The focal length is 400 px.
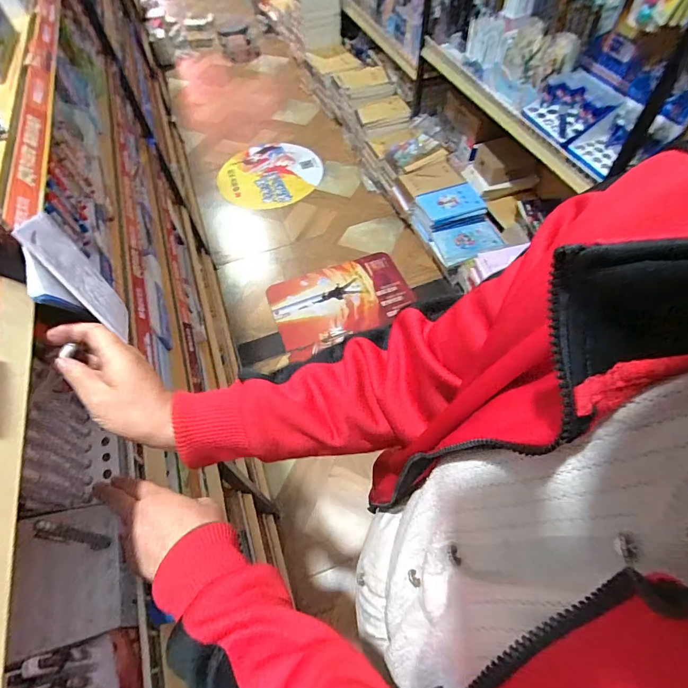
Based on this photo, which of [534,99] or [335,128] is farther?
[335,128]

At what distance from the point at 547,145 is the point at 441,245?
0.49 metres

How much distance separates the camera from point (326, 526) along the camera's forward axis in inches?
49.89

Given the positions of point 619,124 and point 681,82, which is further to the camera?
point 619,124

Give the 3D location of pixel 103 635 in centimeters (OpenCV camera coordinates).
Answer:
(-20.8, 25.2, 34.4)

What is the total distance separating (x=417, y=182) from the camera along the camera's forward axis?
5.847 ft

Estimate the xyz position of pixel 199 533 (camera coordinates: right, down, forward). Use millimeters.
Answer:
(-124, 162, 341)

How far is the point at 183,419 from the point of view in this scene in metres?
0.34

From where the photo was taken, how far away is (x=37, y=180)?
42.5cm

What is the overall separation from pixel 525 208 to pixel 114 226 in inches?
58.02

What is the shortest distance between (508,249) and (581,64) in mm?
561

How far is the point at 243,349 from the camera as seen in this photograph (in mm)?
1568

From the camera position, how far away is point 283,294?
5.730 ft

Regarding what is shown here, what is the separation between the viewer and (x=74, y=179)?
0.67m

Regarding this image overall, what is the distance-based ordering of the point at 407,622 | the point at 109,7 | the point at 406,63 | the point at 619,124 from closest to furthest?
the point at 407,622 → the point at 619,124 → the point at 109,7 → the point at 406,63

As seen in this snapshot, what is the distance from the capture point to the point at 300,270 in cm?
183.2

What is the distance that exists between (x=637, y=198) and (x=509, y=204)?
62.81 inches

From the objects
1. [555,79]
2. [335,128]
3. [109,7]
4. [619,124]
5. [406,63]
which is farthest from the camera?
[335,128]

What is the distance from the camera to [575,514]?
19.1 cm

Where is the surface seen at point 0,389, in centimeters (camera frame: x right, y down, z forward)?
(-24.1, 3.2, 28.0)

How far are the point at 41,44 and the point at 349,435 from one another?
2.377 ft

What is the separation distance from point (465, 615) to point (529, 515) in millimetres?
59

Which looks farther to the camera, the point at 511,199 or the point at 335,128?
the point at 335,128
